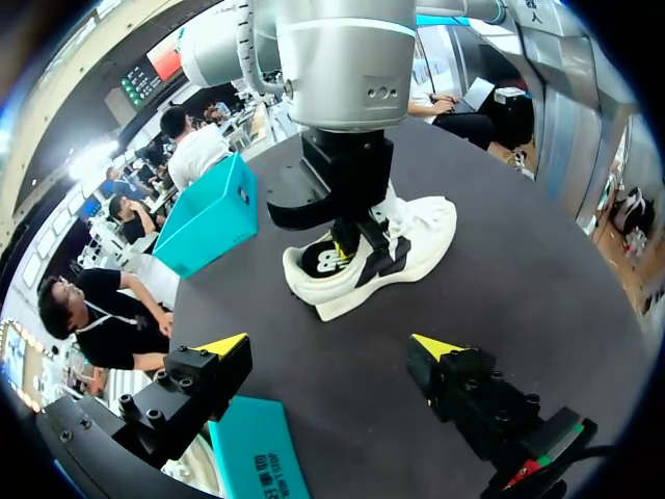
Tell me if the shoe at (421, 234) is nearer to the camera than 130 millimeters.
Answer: no
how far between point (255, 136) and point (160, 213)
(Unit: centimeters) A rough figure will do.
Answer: approx. 166 centimeters
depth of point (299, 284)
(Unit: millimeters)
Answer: approx. 282 millimeters
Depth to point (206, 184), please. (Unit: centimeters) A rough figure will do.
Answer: approx. 74 centimeters
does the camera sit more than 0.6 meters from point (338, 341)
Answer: no
